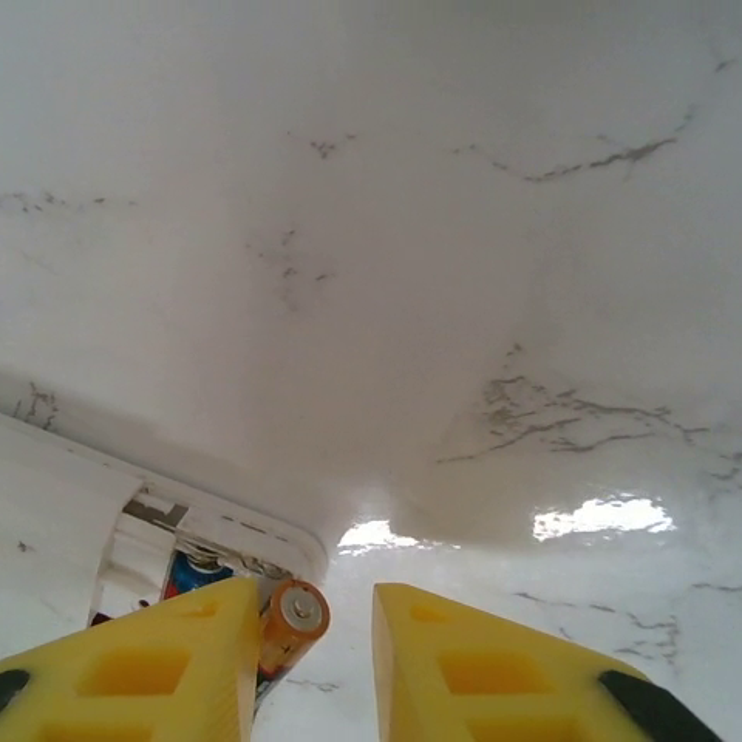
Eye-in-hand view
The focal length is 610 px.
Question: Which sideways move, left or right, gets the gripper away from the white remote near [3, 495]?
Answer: right

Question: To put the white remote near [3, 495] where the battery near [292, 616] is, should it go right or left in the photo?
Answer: right

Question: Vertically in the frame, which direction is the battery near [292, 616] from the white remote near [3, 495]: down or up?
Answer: down

